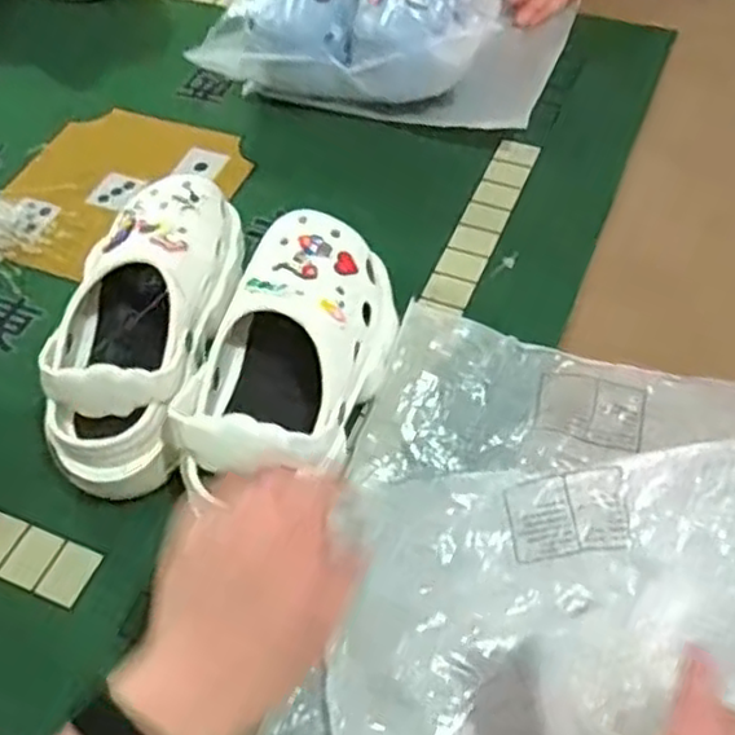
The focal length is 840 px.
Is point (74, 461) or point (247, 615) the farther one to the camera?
point (74, 461)

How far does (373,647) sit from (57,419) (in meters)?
0.250

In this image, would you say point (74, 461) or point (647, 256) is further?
point (647, 256)

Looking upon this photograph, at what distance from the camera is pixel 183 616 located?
38.1cm

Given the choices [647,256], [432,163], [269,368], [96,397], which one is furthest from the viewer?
[432,163]

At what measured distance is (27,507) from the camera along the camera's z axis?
0.581m

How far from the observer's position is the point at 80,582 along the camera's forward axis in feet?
1.804

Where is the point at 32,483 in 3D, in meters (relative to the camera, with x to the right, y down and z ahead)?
(-0.233, 0.081, 0.588)

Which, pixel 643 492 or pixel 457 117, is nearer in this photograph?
pixel 643 492

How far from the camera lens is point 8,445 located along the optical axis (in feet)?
1.993

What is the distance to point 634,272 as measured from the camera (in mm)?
680

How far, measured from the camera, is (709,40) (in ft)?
2.809

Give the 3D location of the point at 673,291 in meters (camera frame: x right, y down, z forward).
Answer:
(0.246, -0.061, 0.671)

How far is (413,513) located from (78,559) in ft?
0.743

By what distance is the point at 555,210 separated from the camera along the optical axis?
0.745 metres

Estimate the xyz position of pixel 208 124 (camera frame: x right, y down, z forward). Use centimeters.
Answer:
(-15.2, -23.3, 81.3)

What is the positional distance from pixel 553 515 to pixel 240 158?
0.448 m

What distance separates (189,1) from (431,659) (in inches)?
31.03

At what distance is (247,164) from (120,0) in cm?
35.0

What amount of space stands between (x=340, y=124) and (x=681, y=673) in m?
0.572

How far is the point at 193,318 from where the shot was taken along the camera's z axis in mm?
593

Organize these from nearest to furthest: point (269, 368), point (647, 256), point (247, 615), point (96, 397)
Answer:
point (247, 615), point (96, 397), point (269, 368), point (647, 256)

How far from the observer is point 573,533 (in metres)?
0.532
